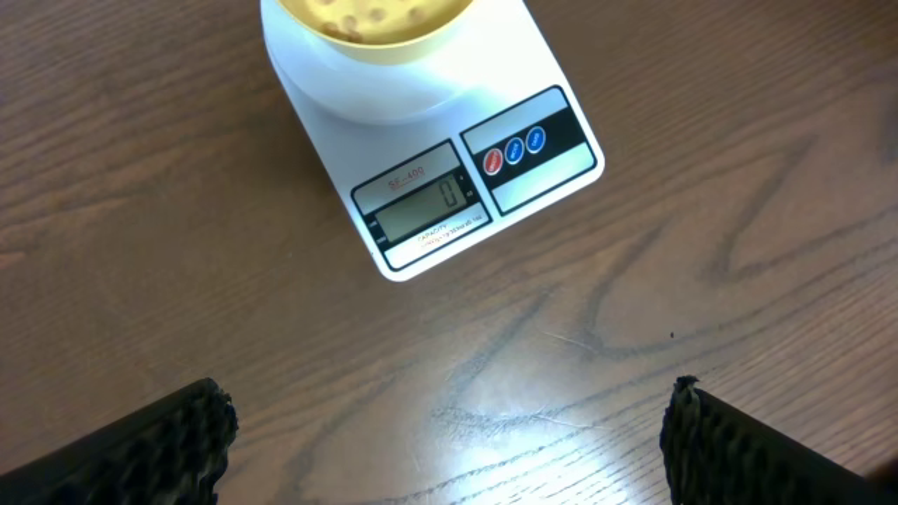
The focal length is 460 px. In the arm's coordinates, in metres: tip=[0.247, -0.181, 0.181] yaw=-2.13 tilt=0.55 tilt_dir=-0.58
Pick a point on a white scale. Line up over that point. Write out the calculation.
White scale: pixel (451, 133)
Where the gripper would land: (446, 335)
Offset right in the picture ≈ 0.001 m
Offset up in the picture ≈ 0.119 m
Picture right, in the arm's axes = (cos(yaw), sin(yaw)) = (cos(-2.13), sin(-2.13)) = (-0.531, -0.848)
Picture up, in the arm's axes = (-sin(yaw), cos(yaw)) = (0.848, -0.531)
Move = offset right × picture right + offset up × picture up = 0.001 × (-0.531, -0.848) + 0.119 × (0.848, -0.531) = (0.100, -0.064) m
Target = tip + move = (0.247, -0.181) + (0.100, -0.064) = (0.347, -0.245) m
Distance to move = √(0.100² + (-0.064)²) = 0.119 m
Lined up already (within 0.02 m)? 0.119 ≥ 0.02, so no
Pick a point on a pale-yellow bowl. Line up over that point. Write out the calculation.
Pale-yellow bowl: pixel (403, 44)
Where the gripper would land: (446, 335)
Offset right in the picture ≈ -0.022 m
Offset up in the picture ≈ 0.139 m
Picture right, in the arm's axes = (cos(yaw), sin(yaw)) = (cos(-2.13), sin(-2.13)) = (-0.531, -0.848)
Picture up, in the arm's axes = (-sin(yaw), cos(yaw)) = (0.848, -0.531)
Move = offset right × picture right + offset up × picture up = -0.022 × (-0.531, -0.848) + 0.139 × (0.848, -0.531) = (0.130, -0.055) m
Target = tip + move = (0.247, -0.181) + (0.130, -0.055) = (0.377, -0.236) m
Distance to move = √(0.130² + (-0.055)²) = 0.141 m
Lined up already (within 0.02 m)? 0.141 ≥ 0.02, so no
